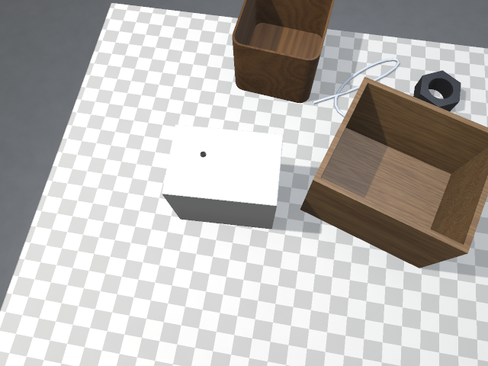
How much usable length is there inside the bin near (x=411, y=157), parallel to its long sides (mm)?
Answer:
110
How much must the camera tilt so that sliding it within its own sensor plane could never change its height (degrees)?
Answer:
20
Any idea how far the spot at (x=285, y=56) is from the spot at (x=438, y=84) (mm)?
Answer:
176
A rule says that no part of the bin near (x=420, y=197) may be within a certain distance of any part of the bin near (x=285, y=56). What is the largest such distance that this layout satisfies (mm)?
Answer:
46
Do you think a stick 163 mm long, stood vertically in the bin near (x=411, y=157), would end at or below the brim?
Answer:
No.
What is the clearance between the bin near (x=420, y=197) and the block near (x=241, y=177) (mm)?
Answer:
25
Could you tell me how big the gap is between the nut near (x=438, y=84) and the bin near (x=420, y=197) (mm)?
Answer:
49
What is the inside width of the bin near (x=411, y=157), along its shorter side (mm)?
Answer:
94
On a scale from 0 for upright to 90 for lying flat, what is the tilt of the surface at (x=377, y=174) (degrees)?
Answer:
90
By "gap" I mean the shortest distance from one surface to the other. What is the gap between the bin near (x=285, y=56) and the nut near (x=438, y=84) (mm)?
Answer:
106
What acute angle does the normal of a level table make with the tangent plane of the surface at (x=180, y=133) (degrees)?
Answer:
90
